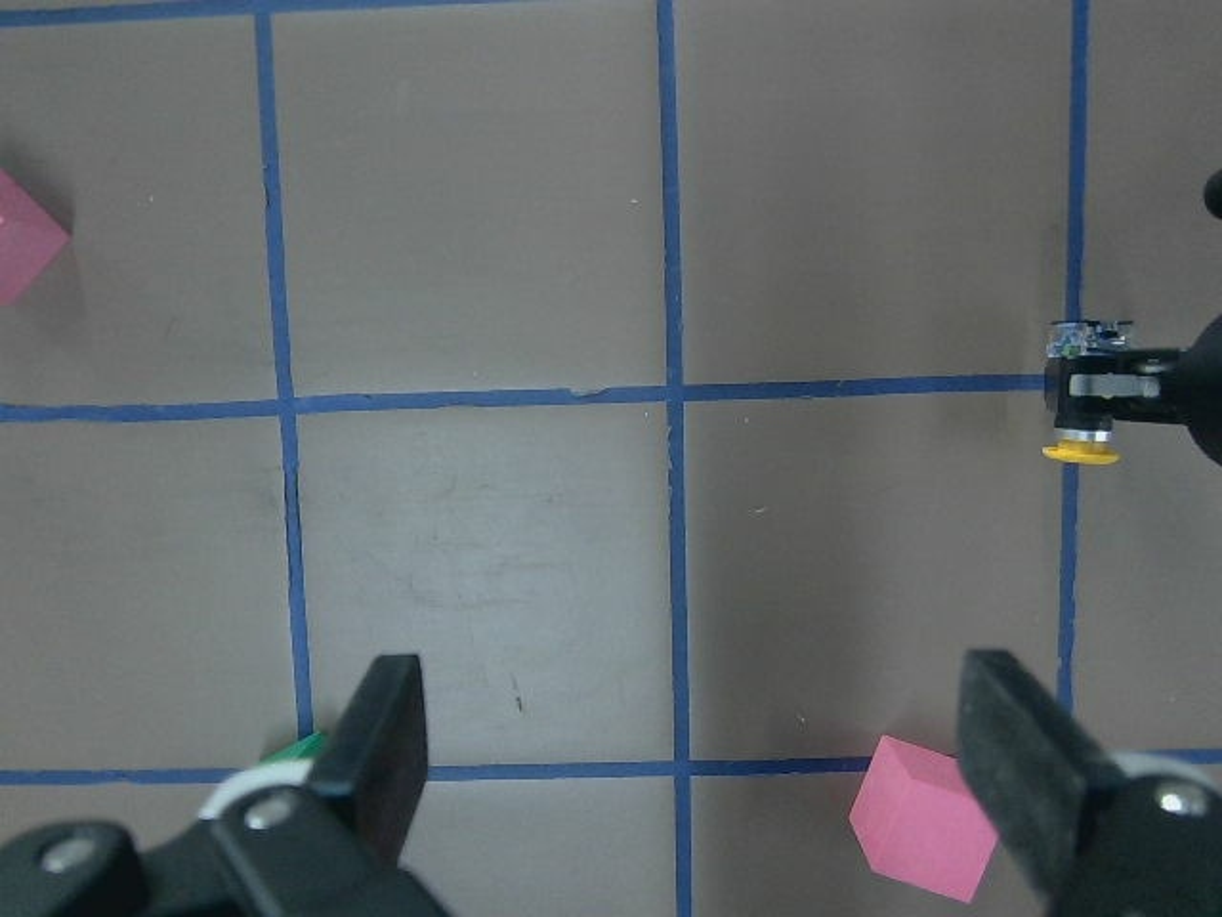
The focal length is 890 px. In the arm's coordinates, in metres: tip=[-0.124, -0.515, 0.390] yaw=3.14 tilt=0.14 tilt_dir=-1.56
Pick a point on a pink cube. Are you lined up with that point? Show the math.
Pink cube: pixel (927, 835)
Where the gripper would land: (661, 473)
Error right in the picture ≈ 0.145 m
Error up in the picture ≈ -0.202 m
Picture right, in the arm's axes = (cos(yaw), sin(yaw)) = (cos(3.14), sin(3.14)) = (-1.000, 0.002)
Picture up, in the arm's axes = (-sin(yaw), cos(yaw)) = (-0.002, -1.000)
Move = error right × picture right + error up × picture up = 0.145 × (-1.000, 0.002) + (-0.202) × (-0.002, -1.000) = (-0.145, 0.202) m
Target = tip + move = (-0.124, -0.515) + (-0.145, 0.202) = (-0.269, -0.313) m
Length of the move = √((-0.145)² + 0.202²) = 0.249 m
Lined up (within 0.02 m)? 0.249 ≥ 0.02, so no
